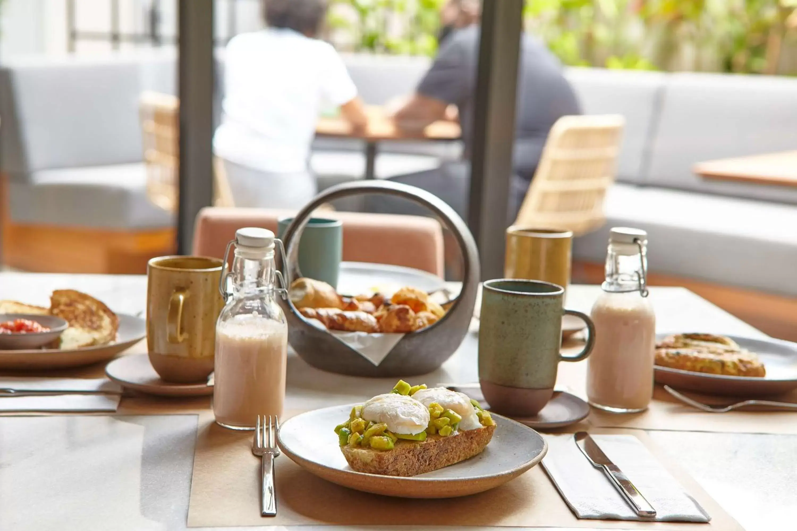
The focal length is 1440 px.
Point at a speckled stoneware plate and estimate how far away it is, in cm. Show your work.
Position in the image: (441, 482)
Opposite edges: (280, 446), (536, 463)
Apparent span = √((536 − 280)² + (463 − 446)²) = 257 px
Actual span ≈ 21.4 cm
Distance = focal length × actual span ÷ apparent span = 1440 × 21.4 ÷ 257 = 119.9 cm
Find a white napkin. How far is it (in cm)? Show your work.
Position in the image: (602, 491)
Opposite edges: (543, 459), (710, 517)
Apparent span = √((710 − 543)² + (517 − 459)²) = 177 px
Actual span ≈ 15.0 cm
Distance = focal length × actual span ÷ apparent span = 1440 × 15.0 ÷ 177 = 122.0 cm
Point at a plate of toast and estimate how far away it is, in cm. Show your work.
Position in the image: (411, 445)
Opposite edges: (277, 438), (545, 450)
Apparent span = √((545 − 277)² + (450 − 438)²) = 268 px
Actual span ≈ 22.1 cm
Distance = focal length × actual span ÷ apparent span = 1440 × 22.1 ÷ 268 = 118.7 cm
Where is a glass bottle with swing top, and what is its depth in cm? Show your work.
Position in the image: (249, 334)
Opposite edges: (246, 428), (256, 228)
Apparent span = √((256 − 246)² + (428 − 228)²) = 200 px
Actual span ≈ 18.3 cm
Distance = focal length × actual span ÷ apparent span = 1440 × 18.3 ÷ 200 = 131.8 cm
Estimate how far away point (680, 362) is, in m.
1.544
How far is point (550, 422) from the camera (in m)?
1.350
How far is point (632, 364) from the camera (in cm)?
141.9
